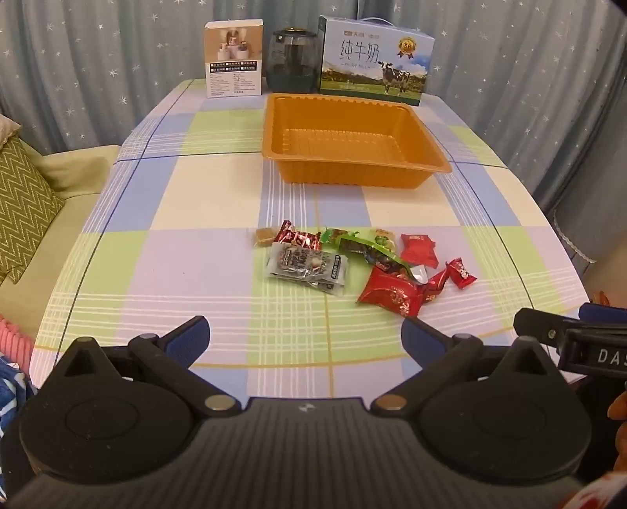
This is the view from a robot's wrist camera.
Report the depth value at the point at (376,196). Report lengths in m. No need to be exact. 0.42 metres.
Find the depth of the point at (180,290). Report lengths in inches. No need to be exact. 12 inches.
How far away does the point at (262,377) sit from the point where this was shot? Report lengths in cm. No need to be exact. 25 centimetres.
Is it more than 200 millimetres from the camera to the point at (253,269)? Yes.
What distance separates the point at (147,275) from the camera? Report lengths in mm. 303 millimetres.
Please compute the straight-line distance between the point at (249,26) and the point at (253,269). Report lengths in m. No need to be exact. 0.54 metres.
